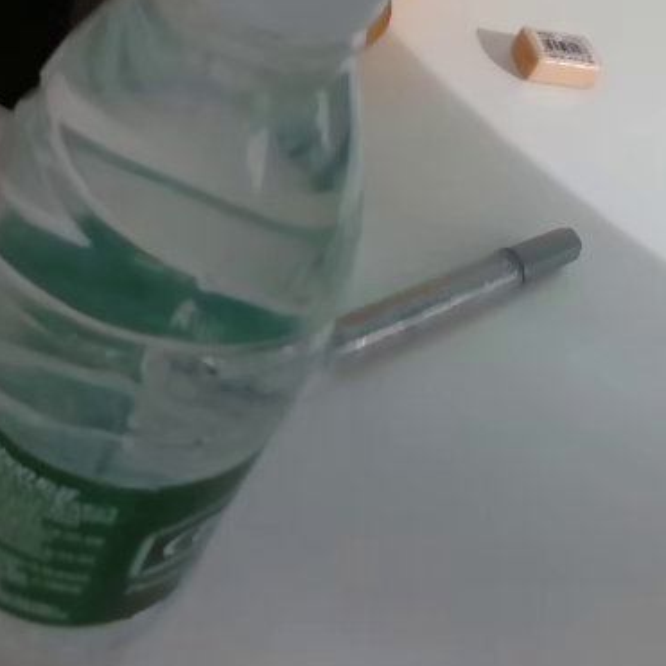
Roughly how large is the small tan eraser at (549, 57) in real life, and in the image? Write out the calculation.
Real size ≈ 3.5 cm
Edge pixels: (511, 52), (598, 65)
Size in pixels = √((598 − 511)² + (65 − 52)²) = 88 px
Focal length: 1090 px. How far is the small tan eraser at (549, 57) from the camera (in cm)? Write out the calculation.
Depth = focal length × real size ÷ size in pixels = 1090 × 3.5 ÷ 88 = 43.4 cm
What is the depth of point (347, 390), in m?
0.307
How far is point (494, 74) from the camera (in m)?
0.437
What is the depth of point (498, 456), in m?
0.311
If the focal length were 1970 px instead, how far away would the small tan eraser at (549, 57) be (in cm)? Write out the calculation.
Depth = focal length × real size ÷ size in pixels = 1970 × 3.5 ÷ 88 = 78.4 cm
